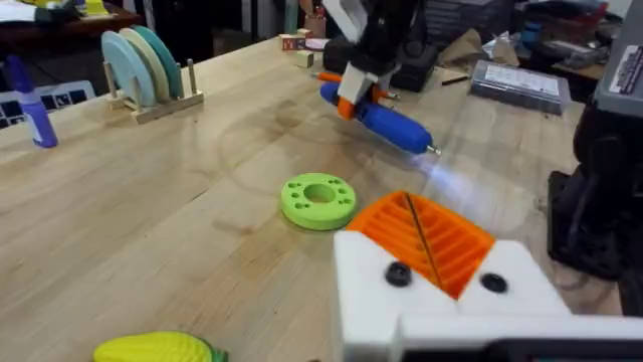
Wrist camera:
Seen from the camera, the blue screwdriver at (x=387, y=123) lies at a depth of 22 inches.
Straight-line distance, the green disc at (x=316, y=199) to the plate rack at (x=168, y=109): 12 inches.
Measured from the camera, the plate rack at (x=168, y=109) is 23 inches away.
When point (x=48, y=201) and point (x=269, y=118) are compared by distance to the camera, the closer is point (x=48, y=201).
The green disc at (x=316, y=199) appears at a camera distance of 18 inches.
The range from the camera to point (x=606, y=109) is 14 inches.
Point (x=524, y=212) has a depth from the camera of 19 inches.
